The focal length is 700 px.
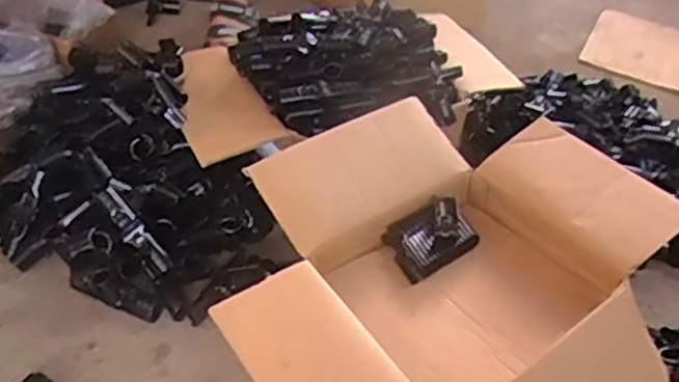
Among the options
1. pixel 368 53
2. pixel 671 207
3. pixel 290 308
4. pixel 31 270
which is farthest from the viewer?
pixel 368 53

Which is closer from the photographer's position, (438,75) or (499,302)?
(499,302)

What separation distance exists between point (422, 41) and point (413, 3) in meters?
0.487

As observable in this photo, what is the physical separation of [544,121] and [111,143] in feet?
2.082

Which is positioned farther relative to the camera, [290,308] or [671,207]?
[671,207]

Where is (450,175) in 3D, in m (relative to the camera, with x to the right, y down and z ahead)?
(0.156, -0.021, 0.981)

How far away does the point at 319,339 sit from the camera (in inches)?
29.39

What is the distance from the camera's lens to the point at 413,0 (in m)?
1.586

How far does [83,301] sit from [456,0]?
1055 mm

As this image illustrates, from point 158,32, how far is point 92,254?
2.428 ft

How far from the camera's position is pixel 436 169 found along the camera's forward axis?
3.216ft

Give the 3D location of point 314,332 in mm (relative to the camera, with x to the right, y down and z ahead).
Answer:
(-27, 153, 753)

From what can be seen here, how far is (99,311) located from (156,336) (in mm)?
85

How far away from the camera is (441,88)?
3.602ft

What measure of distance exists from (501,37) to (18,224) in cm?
110.1

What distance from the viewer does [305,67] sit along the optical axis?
42.11 inches

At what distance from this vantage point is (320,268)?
85.9cm

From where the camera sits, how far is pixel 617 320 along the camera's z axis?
2.578 ft

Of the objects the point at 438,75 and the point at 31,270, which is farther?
the point at 438,75

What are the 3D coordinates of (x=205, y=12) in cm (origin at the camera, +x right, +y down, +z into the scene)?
(-30.9, -41.0, 160.3)

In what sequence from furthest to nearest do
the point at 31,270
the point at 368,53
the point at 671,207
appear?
the point at 368,53 > the point at 31,270 > the point at 671,207

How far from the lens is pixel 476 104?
4.056 ft

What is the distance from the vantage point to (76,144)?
99.2 centimetres
